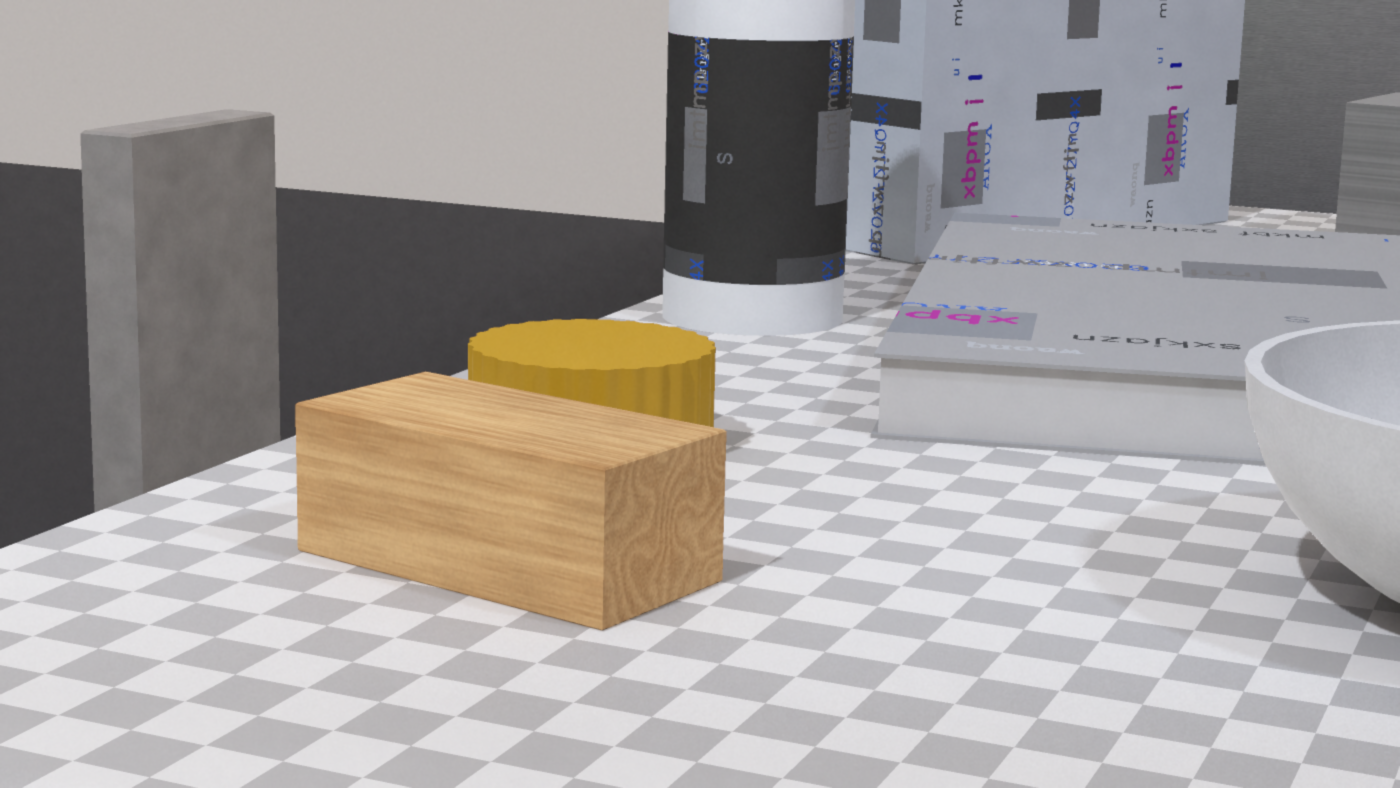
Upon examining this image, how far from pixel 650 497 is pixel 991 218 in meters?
0.37

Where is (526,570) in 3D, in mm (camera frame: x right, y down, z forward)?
(-31, 32, 410)

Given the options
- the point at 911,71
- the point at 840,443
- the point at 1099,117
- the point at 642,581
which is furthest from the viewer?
the point at 1099,117

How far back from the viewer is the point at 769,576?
43.6 cm

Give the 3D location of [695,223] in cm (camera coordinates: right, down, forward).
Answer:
(-0.1, -5.0, 66.0)

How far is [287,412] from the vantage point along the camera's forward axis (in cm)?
366.9

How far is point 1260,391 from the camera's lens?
1.359 feet

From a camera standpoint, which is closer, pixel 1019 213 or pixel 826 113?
pixel 826 113

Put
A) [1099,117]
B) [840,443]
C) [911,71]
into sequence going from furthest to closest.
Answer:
[1099,117] → [911,71] → [840,443]

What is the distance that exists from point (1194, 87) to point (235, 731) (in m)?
0.61

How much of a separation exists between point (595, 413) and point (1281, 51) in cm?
175.9

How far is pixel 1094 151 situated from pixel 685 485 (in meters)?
0.46

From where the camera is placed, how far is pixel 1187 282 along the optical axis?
0.65 metres

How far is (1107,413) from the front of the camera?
0.53m

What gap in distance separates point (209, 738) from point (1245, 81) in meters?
1.87

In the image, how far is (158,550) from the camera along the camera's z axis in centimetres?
44.3

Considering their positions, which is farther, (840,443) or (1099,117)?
(1099,117)

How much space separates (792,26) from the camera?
0.64 metres

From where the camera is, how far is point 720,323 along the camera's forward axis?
0.66 m

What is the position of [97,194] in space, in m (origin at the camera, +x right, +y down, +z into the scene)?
(-0.748, -0.248, 2.813)

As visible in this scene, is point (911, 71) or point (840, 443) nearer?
point (840, 443)

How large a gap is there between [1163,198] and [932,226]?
0.13 m

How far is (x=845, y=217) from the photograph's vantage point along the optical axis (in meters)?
0.67
